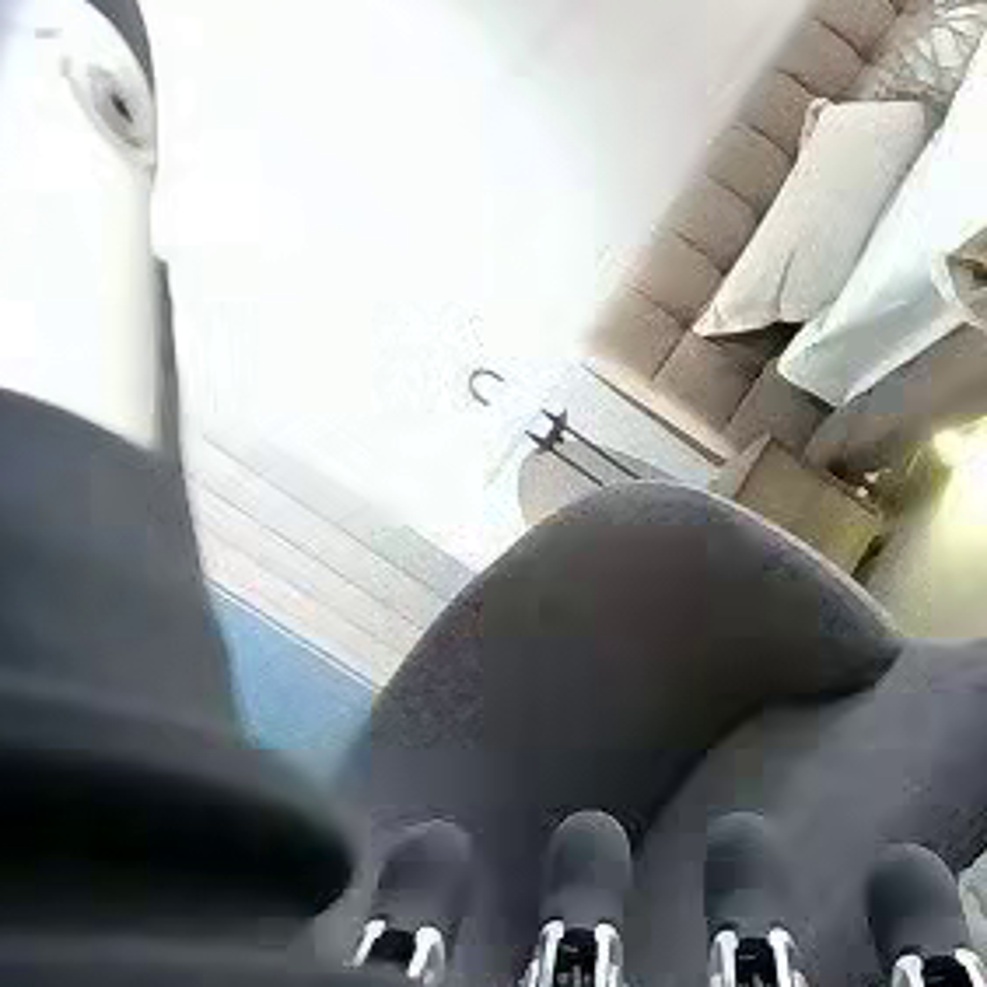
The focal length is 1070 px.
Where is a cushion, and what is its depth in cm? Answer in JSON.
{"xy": [859, 148], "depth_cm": 271.7}
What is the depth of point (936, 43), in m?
2.795
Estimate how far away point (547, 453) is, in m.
2.627
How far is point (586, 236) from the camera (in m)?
2.707
